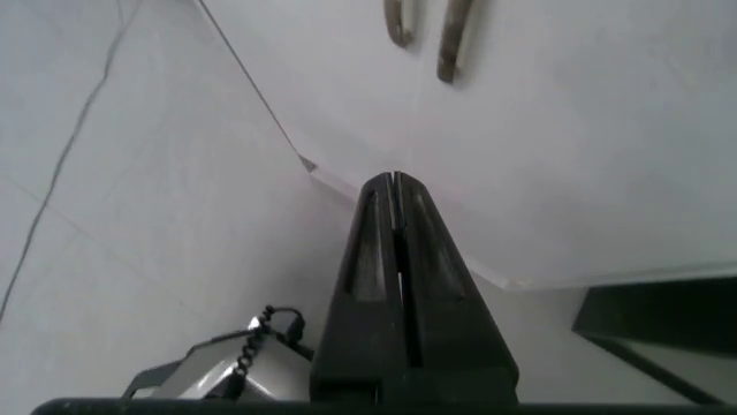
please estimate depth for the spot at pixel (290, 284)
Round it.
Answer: Around 36 inches.
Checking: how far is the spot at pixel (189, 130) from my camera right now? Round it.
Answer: Around 41 inches.
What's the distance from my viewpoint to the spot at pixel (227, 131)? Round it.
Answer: Around 40 inches.
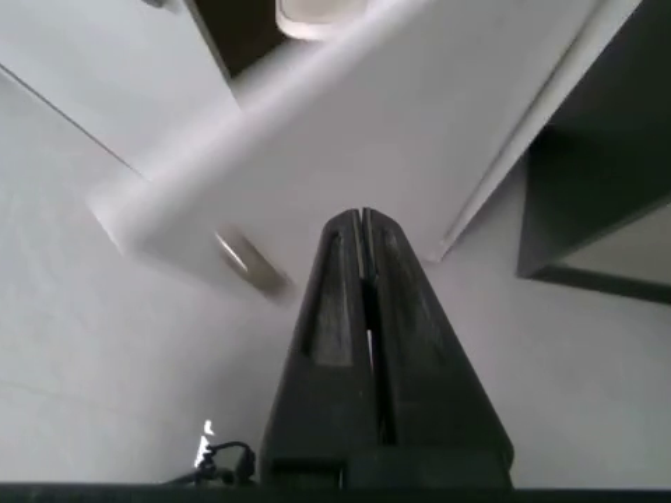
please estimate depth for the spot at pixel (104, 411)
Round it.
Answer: Around 38 inches.
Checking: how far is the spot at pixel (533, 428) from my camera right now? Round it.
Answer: Around 34 inches.
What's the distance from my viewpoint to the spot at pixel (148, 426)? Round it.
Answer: Around 38 inches.
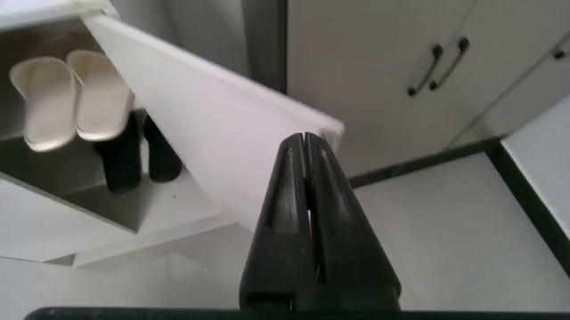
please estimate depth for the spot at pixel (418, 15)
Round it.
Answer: Around 15 inches.
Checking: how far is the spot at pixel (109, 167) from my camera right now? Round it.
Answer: Around 27 inches.
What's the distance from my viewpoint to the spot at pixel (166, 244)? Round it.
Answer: Around 38 inches.
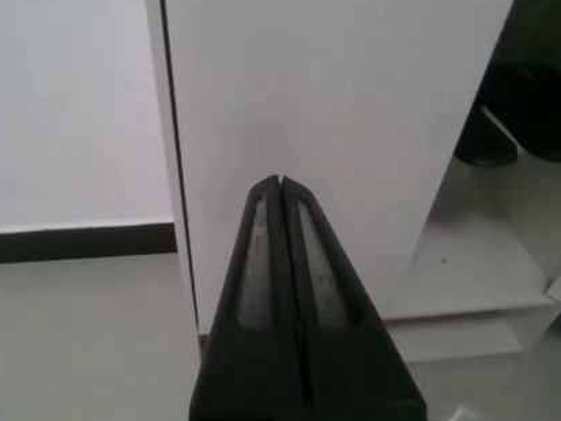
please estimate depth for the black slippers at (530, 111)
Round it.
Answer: Around 22 inches.
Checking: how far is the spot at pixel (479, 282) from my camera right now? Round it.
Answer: Around 26 inches.
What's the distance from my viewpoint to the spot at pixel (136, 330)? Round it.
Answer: Around 28 inches.
